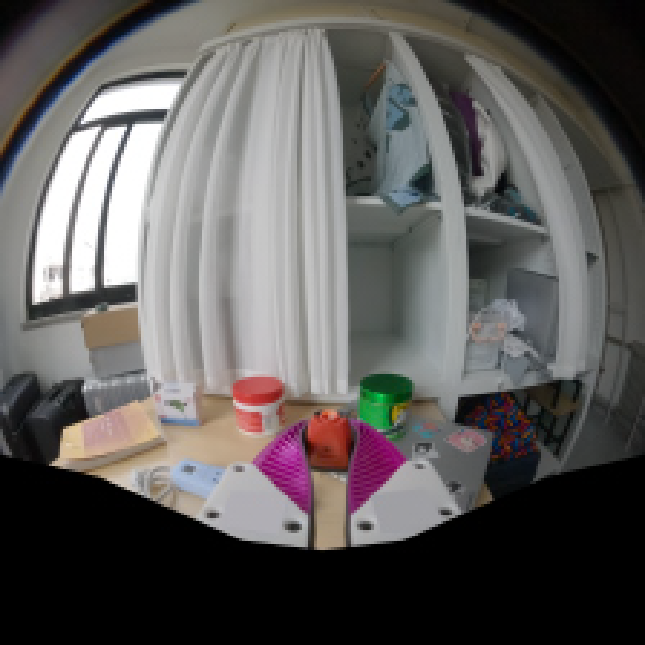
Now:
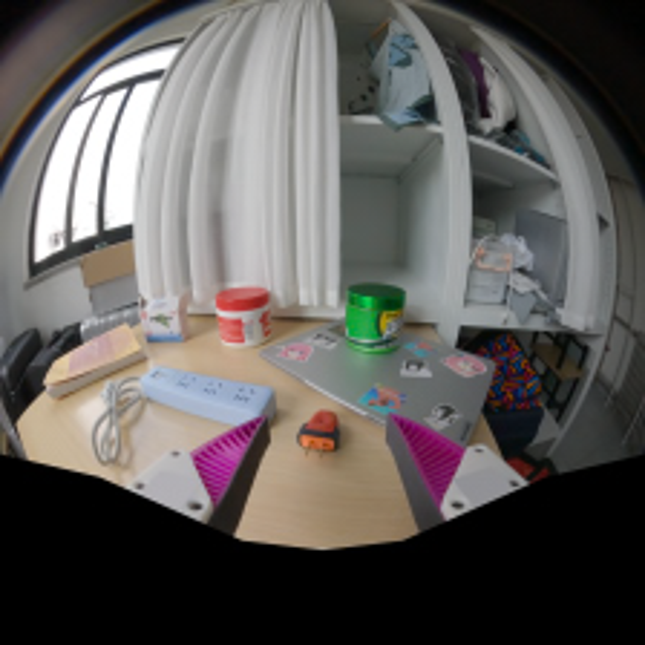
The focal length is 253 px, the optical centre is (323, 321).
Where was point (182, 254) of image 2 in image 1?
[192, 338]
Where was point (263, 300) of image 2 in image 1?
[279, 394]
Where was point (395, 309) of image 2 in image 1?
[405, 401]
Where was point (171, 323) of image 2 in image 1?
[186, 409]
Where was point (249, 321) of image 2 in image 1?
[267, 413]
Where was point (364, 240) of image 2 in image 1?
[360, 309]
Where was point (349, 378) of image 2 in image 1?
hidden
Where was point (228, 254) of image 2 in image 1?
[239, 341]
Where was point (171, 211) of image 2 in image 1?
[179, 293]
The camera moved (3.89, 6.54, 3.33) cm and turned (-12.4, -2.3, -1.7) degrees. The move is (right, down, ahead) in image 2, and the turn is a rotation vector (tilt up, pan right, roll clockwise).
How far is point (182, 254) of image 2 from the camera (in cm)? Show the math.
Match in image 1: (192, 338)
Lens distortion: too large to triangulate
Depth by eye ≈ 47.5 cm
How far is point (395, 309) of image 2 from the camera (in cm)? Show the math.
Match in image 1: (405, 401)
Lens distortion: too large to triangulate
Depth by eye ≈ 34.9 cm
